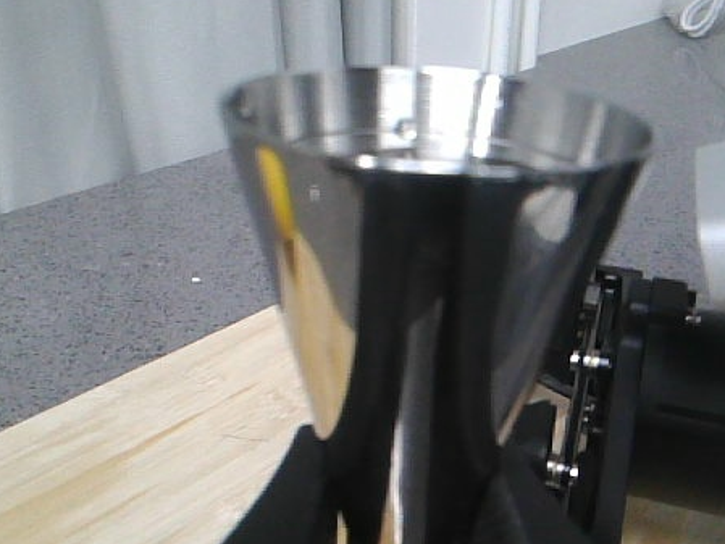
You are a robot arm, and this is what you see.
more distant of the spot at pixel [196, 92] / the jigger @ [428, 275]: the spot at pixel [196, 92]
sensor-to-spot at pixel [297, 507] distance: 8.2 cm
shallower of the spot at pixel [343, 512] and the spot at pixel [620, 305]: the spot at pixel [343, 512]
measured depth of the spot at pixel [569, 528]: 7.9 cm
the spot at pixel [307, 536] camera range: 7.6 cm
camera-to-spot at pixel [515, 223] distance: 7.0 cm
